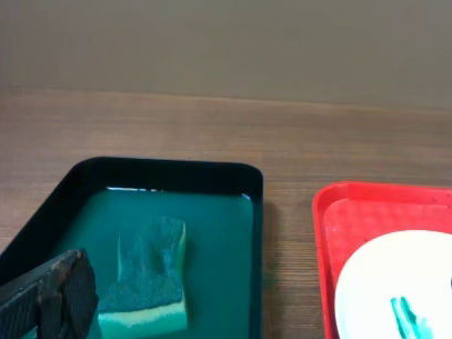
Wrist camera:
<question>How far forward until the jaws are level with the green sponge? Reply in plain English.</question>
<answer>9.5 centimetres forward.</answer>
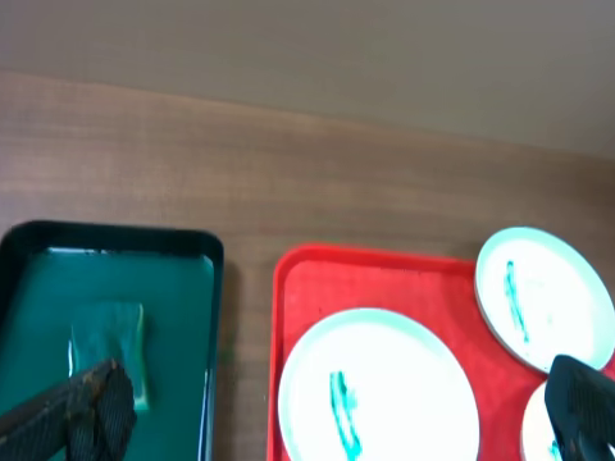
<question>How far forward until the jaws are level with the green sponge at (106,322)? Reply in plain English.</question>
<answer>20.3 centimetres forward.</answer>
